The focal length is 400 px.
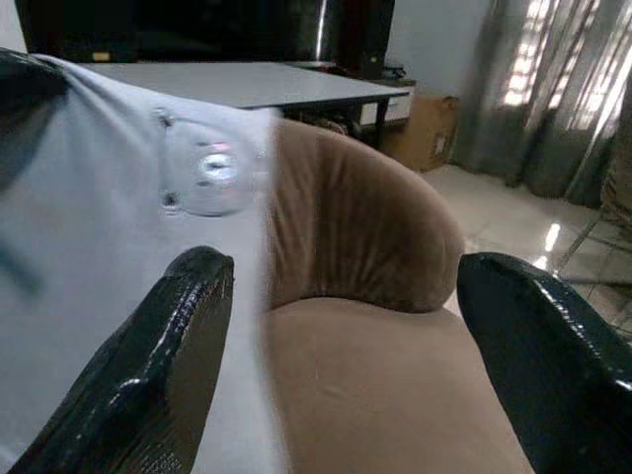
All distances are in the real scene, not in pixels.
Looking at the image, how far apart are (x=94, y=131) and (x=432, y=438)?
1.665 ft

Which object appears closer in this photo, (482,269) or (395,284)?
(482,269)

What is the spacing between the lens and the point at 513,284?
8.0cm

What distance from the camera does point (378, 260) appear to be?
77.3 centimetres

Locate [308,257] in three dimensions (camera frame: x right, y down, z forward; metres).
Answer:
(-0.014, 0.044, 0.778)

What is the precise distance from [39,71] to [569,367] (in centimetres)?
25.6

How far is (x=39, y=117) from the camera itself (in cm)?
21.0

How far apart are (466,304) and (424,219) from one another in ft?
2.23

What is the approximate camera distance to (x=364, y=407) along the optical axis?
1.750 feet

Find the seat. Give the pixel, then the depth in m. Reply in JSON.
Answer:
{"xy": [386, 396], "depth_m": 0.556}

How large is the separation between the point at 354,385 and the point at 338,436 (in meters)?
0.09

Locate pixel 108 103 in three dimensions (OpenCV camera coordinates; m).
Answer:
(-0.112, -0.071, 0.214)

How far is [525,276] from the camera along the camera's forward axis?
0.08 meters

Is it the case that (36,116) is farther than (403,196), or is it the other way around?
(403,196)

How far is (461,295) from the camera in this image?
0.351 feet

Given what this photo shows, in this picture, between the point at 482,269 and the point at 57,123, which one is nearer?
the point at 482,269

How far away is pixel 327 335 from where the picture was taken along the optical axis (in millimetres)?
678

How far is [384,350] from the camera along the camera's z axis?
0.65 metres
